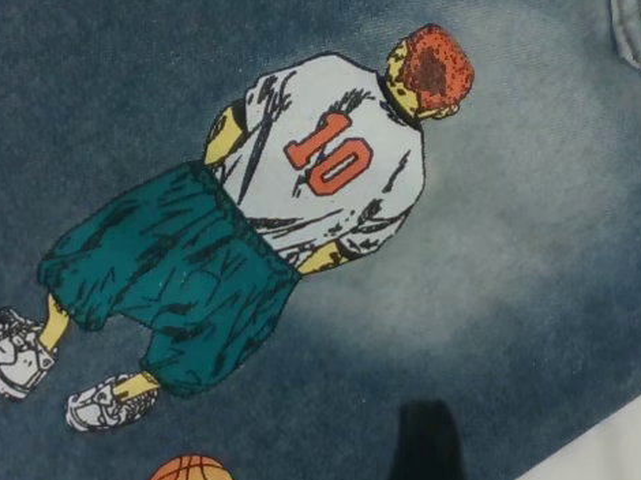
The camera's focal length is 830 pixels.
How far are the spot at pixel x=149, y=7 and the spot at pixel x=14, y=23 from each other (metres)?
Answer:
approx 0.038 m
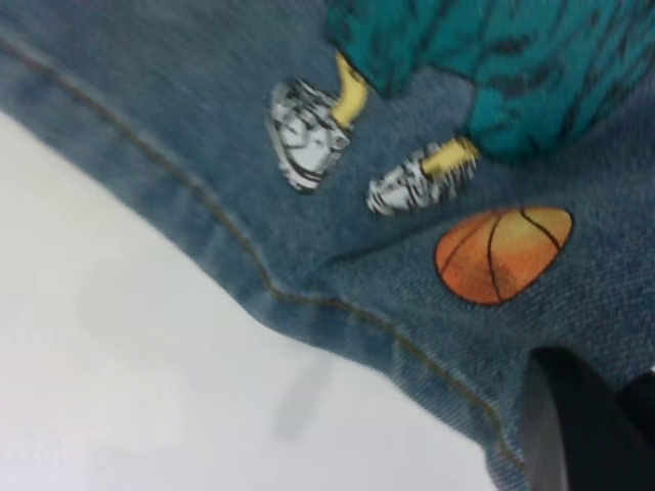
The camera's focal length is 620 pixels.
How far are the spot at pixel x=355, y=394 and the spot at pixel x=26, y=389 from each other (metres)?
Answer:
approx 0.126 m
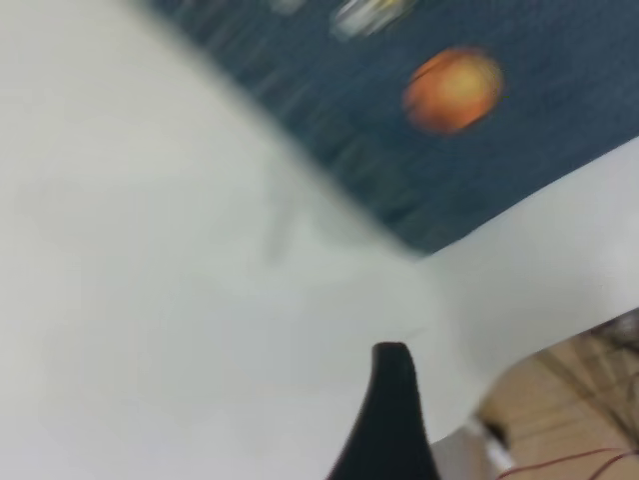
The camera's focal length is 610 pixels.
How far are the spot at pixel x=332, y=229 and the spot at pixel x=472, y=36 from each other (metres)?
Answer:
approx 0.090 m
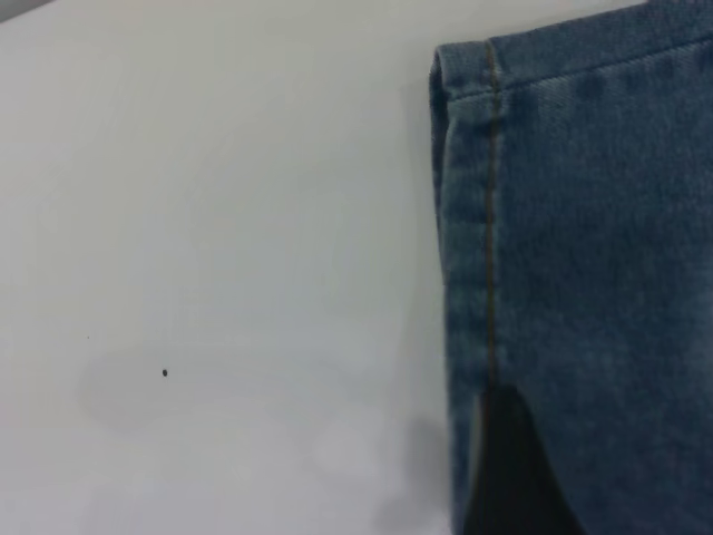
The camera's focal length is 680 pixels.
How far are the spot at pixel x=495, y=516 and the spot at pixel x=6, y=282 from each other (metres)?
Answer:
approx 0.240 m
